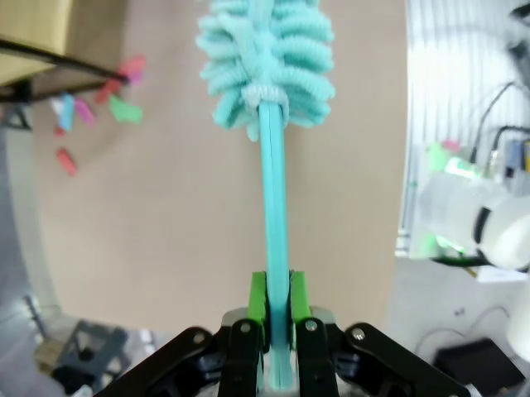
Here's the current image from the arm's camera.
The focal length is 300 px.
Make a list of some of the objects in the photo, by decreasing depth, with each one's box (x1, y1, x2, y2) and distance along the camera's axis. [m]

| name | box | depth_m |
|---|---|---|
| green block | [428, 143, 454, 172] | 0.527 |
| pink block | [442, 140, 460, 153] | 0.521 |
| white cylindrical device | [419, 172, 506, 256] | 0.464 |
| red block | [56, 148, 78, 176] | 0.393 |
| green block | [109, 95, 143, 124] | 0.380 |
| light blue block | [59, 93, 75, 132] | 0.378 |
| pink block | [75, 98, 95, 126] | 0.377 |
| pink block | [128, 71, 143, 85] | 0.370 |
| red block | [94, 79, 122, 104] | 0.369 |

